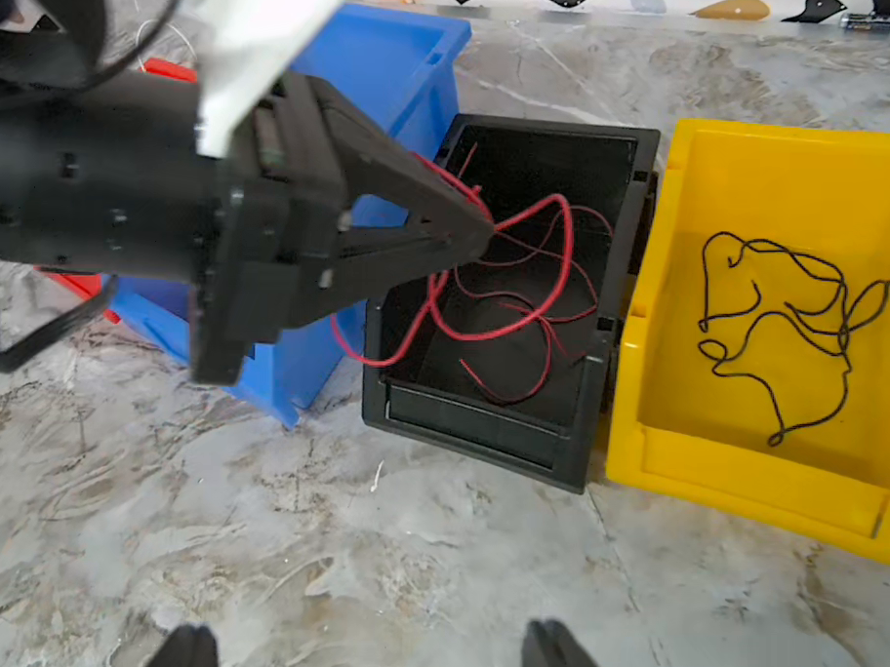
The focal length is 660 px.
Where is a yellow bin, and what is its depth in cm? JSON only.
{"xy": [843, 194], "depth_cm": 34.2}
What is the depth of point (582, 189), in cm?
40.3
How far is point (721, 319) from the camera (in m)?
0.368
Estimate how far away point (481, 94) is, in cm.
53.6
